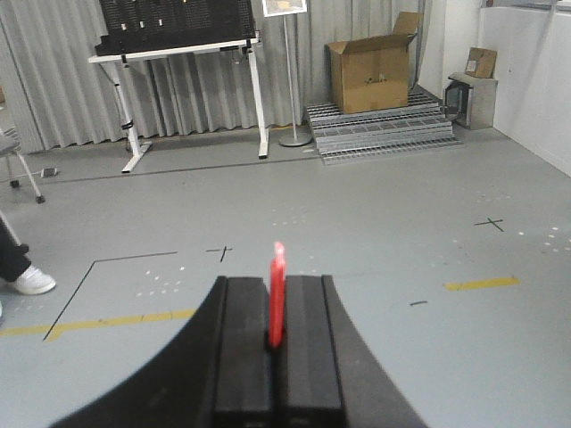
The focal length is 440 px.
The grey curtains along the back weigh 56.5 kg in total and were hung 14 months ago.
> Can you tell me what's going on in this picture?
A dark gripper with a slim red object between its jaws points out over a grey floor marked with tape, with a white-framed table, grey curtains and a cardboard box in the background.
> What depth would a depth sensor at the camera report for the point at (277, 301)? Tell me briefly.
About 0.1 m from the camera.
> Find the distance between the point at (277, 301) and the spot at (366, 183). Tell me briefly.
roughly 2.5 m
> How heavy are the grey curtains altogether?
The grey curtains weigh 56.5 kg in total.
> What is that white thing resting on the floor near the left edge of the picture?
It is a white shoe on someone's foot.
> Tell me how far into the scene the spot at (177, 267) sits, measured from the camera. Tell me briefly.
Roughly 2.0 m from the viewpoint.
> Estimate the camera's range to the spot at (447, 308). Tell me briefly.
Close to 1.6 m.
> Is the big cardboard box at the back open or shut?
The big cardboard box is open, with a flap sticking up.
